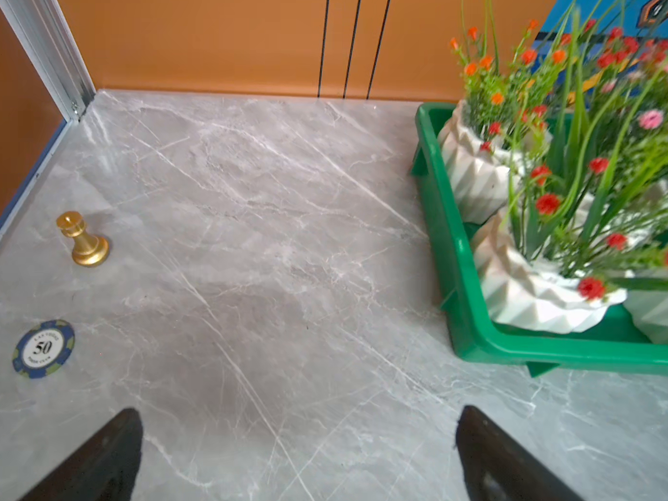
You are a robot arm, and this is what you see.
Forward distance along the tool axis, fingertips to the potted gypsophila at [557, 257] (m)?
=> 0.105 m forward.
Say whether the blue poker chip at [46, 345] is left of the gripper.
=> Yes
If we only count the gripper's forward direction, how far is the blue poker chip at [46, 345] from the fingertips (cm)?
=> Looks like 12.0 cm.
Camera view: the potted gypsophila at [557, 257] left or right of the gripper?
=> Right, judging by the image.
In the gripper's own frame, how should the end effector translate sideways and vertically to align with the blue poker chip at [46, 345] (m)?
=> Go 0.190 m left and 0.086 m down.
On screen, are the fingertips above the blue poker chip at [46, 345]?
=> No.
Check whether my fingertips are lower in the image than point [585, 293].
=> Yes.
